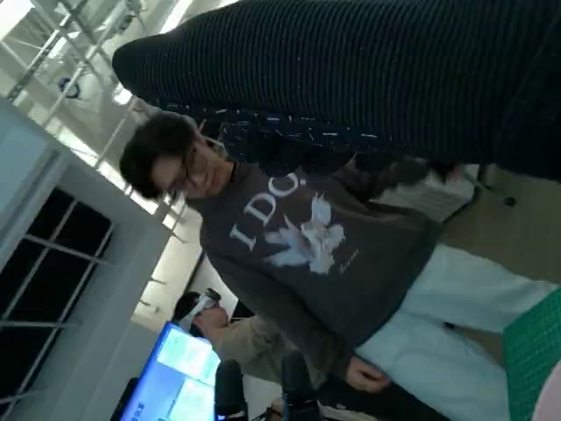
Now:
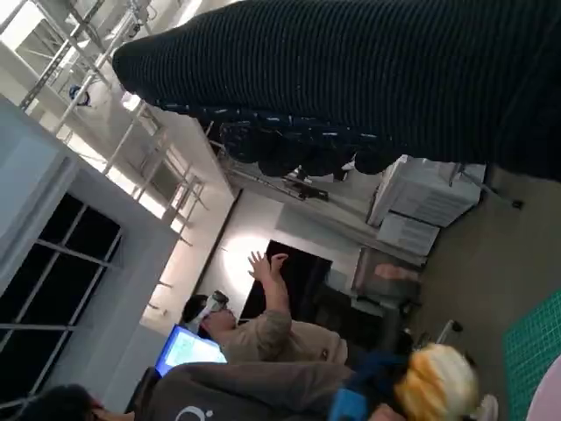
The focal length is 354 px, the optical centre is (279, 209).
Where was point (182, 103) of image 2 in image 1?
on the gripper
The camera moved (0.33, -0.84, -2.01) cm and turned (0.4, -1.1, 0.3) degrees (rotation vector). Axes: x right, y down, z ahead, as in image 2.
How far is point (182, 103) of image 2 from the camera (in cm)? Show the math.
In image 1: it moves with the camera, so can't triangulate
Estimated depth ≈ 9.5 cm
